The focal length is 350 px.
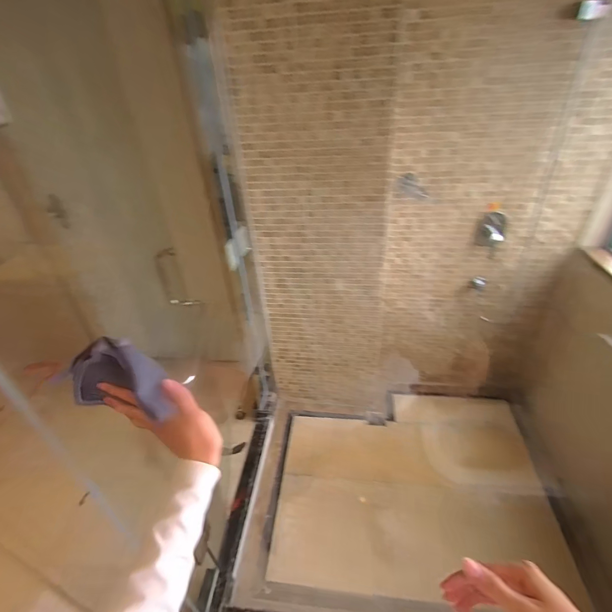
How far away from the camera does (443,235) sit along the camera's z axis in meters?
1.47

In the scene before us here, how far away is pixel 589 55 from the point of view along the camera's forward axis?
105.8 centimetres

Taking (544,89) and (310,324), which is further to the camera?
(310,324)

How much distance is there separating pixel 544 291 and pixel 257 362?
1.41 meters

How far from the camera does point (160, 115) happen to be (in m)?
1.13

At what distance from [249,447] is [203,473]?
131.4 cm

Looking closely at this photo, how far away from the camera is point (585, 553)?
120.1 cm

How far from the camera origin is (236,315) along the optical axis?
1611 mm

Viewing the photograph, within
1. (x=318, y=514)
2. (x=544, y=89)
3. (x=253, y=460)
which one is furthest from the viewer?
(x=253, y=460)

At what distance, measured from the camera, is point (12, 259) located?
66.00 inches

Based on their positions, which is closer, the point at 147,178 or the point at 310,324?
the point at 147,178

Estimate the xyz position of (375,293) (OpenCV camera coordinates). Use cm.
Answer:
(28.5, -5.3, 144.0)

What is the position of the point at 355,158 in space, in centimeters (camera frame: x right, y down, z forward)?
(16.5, -49.1, 116.5)

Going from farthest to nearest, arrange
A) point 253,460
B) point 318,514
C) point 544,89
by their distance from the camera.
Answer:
1. point 253,460
2. point 318,514
3. point 544,89

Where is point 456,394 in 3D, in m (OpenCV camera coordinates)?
(0.724, 0.428, 1.684)

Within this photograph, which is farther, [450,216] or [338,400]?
[338,400]

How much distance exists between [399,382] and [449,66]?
1328 mm

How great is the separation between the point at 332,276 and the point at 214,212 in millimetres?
524

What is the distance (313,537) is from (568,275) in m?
1.52

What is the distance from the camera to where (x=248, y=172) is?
1.24 m

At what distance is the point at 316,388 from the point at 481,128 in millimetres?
1296

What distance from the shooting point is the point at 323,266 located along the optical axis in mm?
1420

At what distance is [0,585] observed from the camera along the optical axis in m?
1.25
